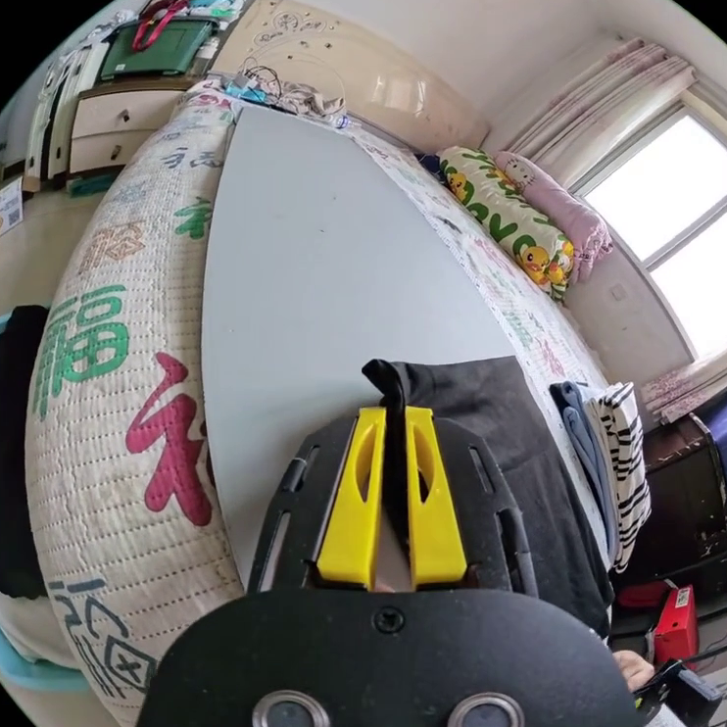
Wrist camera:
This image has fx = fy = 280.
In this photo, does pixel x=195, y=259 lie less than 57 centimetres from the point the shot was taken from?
yep
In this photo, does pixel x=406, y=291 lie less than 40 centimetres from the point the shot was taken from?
nope
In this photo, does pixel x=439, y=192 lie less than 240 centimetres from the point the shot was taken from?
yep
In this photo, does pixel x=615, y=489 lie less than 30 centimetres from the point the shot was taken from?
nope
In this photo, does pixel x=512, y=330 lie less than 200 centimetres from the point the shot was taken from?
yep
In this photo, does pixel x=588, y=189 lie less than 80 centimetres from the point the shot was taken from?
nope
